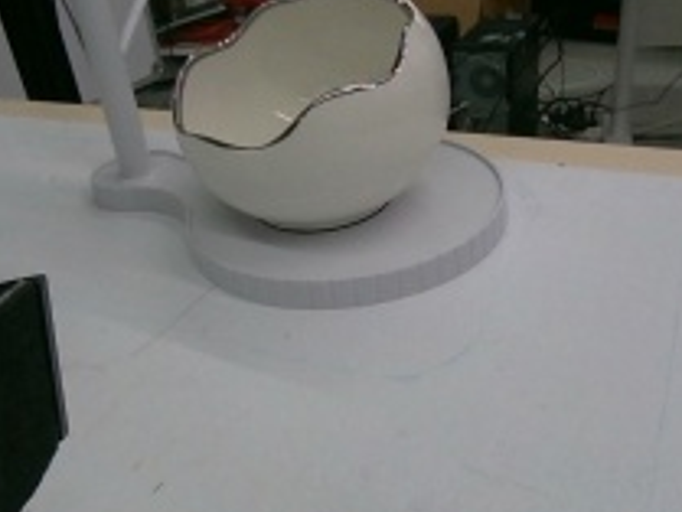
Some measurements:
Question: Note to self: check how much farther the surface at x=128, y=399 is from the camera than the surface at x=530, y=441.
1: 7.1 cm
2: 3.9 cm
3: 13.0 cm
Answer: 2

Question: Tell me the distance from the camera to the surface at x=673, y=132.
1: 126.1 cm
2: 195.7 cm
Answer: 2

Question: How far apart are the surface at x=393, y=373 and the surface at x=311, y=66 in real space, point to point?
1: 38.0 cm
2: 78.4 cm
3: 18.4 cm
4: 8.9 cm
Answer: 3

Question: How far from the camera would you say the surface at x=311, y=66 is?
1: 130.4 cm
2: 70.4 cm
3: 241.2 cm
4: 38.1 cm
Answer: 4

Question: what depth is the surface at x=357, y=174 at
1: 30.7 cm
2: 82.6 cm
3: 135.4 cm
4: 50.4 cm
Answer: 1

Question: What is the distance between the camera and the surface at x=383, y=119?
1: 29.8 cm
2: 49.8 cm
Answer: 1

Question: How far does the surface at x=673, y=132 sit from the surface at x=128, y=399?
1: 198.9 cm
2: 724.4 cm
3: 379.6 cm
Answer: 1

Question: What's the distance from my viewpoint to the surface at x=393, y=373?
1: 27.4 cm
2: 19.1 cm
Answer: 1

